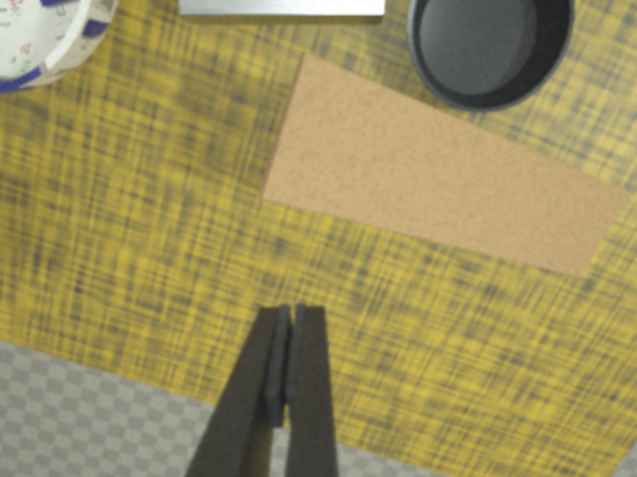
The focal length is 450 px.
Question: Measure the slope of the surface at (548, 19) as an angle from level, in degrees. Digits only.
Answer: 67

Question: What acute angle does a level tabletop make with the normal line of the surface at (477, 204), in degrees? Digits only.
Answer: 67

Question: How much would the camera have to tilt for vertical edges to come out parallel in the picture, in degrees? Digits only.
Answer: 73

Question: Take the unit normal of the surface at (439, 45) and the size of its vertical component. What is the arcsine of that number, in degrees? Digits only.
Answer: 90

